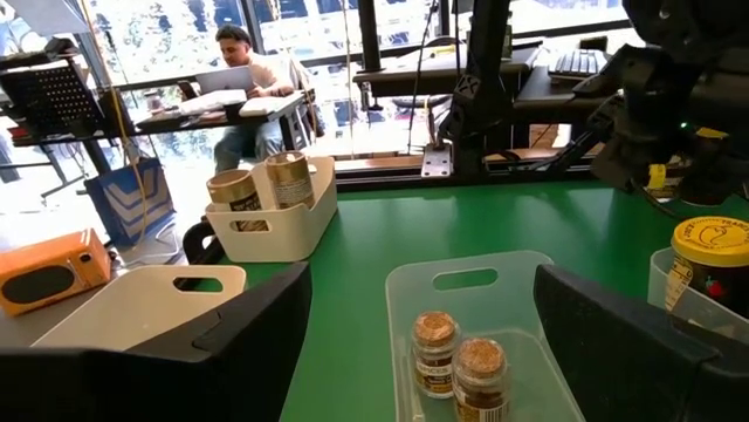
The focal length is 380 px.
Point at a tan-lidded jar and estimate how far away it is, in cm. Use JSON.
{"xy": [435, 334], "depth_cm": 27.5}
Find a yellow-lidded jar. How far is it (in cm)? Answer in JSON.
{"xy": [710, 238], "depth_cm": 26.3}
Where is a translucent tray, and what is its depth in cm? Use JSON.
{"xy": [493, 308], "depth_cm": 34.3}
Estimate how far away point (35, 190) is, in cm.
346.7
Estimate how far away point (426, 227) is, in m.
0.548
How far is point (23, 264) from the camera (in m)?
1.964
